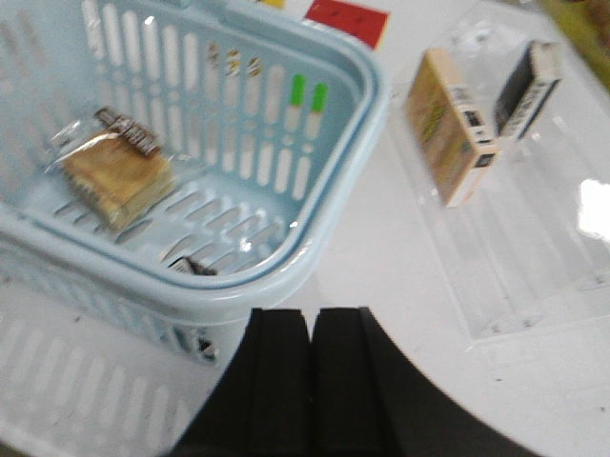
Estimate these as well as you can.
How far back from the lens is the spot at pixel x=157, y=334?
36.5 cm

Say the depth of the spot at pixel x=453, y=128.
47.0 cm

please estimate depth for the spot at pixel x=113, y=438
34.4 cm

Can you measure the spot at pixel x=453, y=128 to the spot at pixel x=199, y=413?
44.4 cm

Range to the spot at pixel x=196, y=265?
37.5 cm

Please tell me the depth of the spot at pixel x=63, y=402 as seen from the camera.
35.5 cm

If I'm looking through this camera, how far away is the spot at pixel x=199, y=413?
7.7 cm

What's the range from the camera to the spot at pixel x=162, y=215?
45.6 cm

